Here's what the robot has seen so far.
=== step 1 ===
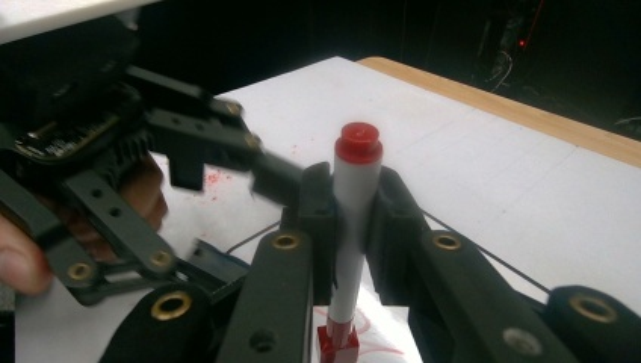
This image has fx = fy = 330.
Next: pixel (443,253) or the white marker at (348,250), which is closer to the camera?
pixel (443,253)
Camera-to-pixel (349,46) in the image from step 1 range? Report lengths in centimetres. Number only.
147.6
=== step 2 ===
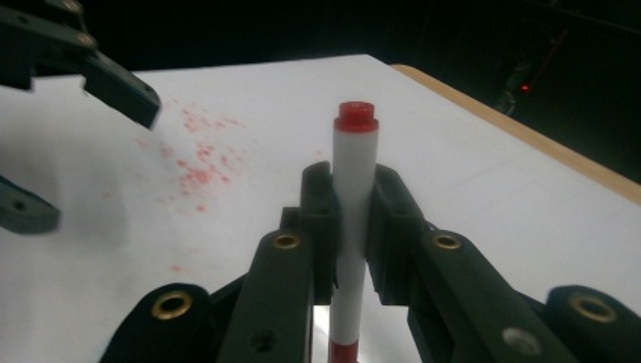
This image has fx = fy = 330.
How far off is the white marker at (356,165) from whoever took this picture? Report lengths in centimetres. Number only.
8.4
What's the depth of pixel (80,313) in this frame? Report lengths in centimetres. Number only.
14.6
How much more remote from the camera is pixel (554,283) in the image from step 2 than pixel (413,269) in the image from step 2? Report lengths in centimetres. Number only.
13.0
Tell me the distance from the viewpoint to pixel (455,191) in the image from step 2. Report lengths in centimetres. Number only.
26.6
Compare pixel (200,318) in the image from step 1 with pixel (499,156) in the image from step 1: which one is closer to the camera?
pixel (200,318) in the image from step 1
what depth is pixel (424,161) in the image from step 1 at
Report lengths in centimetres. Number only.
34.0
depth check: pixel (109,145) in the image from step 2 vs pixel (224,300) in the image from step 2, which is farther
pixel (109,145) in the image from step 2
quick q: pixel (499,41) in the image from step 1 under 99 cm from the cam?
no
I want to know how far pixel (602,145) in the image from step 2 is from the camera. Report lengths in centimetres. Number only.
143.3
